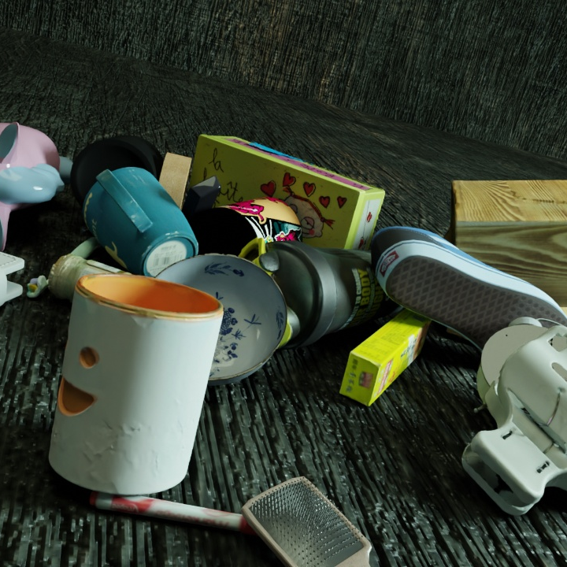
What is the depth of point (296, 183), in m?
0.803
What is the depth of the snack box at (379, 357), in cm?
64.1
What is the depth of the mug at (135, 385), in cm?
41.6
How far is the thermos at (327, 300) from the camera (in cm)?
68.5
